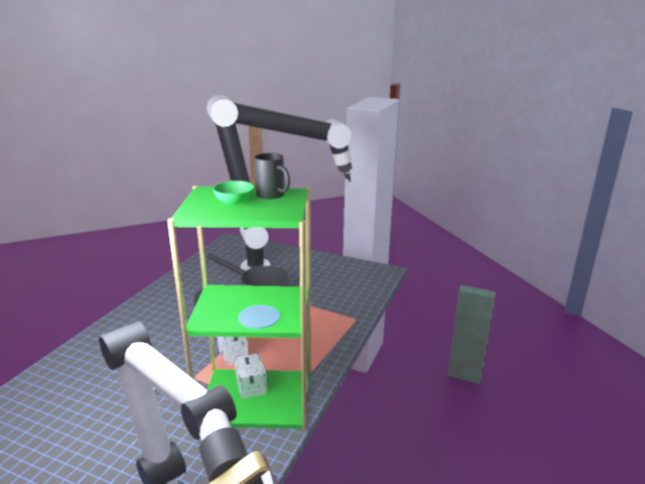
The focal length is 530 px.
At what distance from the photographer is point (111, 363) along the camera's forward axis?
994 mm

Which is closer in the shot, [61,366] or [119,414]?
[119,414]

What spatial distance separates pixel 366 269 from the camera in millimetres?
2103

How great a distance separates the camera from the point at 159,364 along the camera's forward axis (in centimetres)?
98.1

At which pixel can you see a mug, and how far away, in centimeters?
(270, 175), 117.9 centimeters

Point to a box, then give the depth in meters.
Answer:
(250, 375), 1.381 meters

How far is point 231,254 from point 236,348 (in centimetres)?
73.9

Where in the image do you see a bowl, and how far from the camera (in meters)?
(233, 189), 1.213 meters

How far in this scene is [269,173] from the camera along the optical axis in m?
1.177

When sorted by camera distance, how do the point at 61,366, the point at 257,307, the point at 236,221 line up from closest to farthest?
1. the point at 236,221
2. the point at 257,307
3. the point at 61,366

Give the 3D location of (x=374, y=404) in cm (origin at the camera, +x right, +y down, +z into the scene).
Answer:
(26.7, 83.8, 271.4)

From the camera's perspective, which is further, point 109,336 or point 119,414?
point 119,414

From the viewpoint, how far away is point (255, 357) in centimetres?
145.0

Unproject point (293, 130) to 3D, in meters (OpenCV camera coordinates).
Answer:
(-0.102, -0.396, 1.872)

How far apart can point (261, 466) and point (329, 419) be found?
187.4 cm

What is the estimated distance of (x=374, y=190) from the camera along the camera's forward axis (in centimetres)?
248.6

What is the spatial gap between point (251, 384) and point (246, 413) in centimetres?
7.6

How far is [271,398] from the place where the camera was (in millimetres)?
1404

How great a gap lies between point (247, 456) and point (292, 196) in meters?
0.591

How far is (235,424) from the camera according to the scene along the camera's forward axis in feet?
4.343

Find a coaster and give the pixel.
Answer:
(259,317)
